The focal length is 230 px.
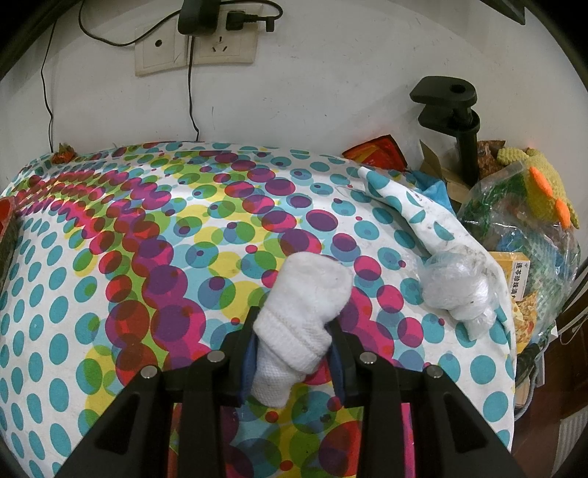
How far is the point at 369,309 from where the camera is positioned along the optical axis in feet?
0.465

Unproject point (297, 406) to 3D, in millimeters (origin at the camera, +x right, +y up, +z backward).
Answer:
(4, -79, -98)

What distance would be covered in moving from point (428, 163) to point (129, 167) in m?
0.413

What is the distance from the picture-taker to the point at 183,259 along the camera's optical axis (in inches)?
5.89

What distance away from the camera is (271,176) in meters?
0.231

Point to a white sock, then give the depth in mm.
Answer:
(301, 309), 93 mm

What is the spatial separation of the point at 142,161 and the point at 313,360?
11.86 inches

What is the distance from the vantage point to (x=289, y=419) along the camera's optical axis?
0.093m

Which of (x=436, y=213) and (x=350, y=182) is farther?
(x=350, y=182)

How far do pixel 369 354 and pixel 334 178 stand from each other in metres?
0.209

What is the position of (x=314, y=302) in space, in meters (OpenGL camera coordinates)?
(0.010, -0.020, -0.094)

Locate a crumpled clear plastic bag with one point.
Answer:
(458, 287)

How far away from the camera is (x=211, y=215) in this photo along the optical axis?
0.596 feet

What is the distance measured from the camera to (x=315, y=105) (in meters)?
0.235

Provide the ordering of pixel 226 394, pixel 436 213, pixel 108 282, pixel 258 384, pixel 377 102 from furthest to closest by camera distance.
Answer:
pixel 377 102 → pixel 436 213 → pixel 108 282 → pixel 258 384 → pixel 226 394

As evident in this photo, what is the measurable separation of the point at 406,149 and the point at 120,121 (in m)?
0.438

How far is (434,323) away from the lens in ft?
0.453

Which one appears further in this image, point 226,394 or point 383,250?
point 383,250

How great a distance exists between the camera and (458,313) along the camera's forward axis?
12.8 centimetres
